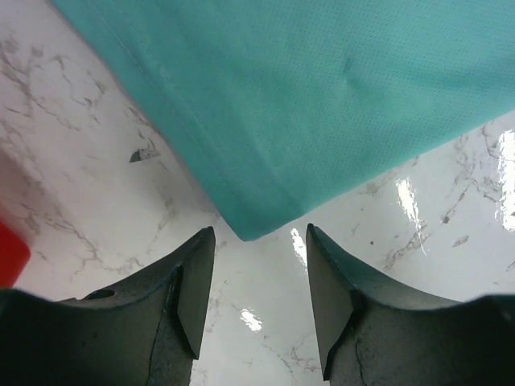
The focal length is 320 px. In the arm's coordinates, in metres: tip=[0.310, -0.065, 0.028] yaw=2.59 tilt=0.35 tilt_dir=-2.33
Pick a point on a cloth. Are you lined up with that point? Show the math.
Cloth: pixel (286, 100)
Spot straight below the gripper: (256, 215)
Gap right in the image ≈ 0.014 m
Gap up in the image ≈ 0.057 m
Image right, in the arm's axes = (cos(yaw), sin(yaw)) = (cos(2.59), sin(2.59)) = (-0.852, 0.524)
Image up, in the arm's axes = (-sin(yaw), cos(yaw)) = (-0.524, -0.852)
Move = gap right × image right + gap up × image up = 0.014 × (-0.852, 0.524) + 0.057 × (-0.524, -0.852) = (-0.042, -0.041) m
Target = tip + move = (0.310, -0.065) + (-0.042, -0.041) = (0.268, -0.106) m
Length of the move = √((-0.042)² + (-0.041)²) = 0.059 m
Lined up (within 0.02 m)? 0.059 ≥ 0.02, so no
